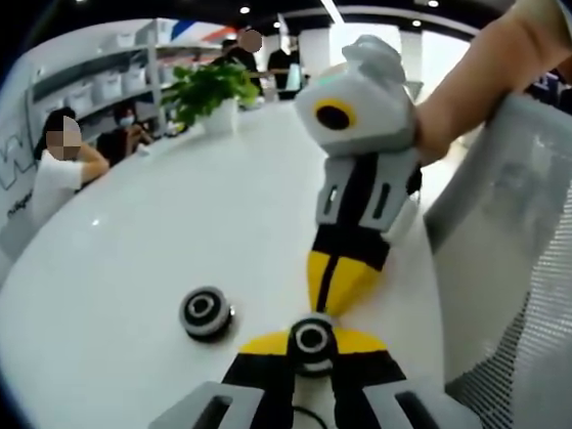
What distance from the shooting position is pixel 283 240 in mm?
223

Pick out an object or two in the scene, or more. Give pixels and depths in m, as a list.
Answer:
- metal wheel [312, 340]: 0.114 m

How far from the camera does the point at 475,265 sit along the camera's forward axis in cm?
104.7

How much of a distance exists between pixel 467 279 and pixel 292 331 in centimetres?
148.2

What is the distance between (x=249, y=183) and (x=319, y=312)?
255 millimetres

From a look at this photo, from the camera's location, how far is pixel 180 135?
0.981 meters

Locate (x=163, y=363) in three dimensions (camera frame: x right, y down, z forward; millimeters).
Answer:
(-100, 112, 119)

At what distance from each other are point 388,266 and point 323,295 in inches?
2.90

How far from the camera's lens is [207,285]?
18.4 cm

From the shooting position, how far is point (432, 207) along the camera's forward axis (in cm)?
22.1

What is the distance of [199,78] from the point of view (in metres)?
0.601

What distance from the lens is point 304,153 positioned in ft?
1.453

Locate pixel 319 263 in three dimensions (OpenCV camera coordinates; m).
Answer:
(0.024, 0.035, 0.151)

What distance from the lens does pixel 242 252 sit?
215mm

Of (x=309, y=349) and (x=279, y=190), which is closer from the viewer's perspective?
(x=309, y=349)

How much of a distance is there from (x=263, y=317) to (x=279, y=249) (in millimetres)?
76

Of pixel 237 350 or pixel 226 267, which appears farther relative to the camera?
pixel 226 267
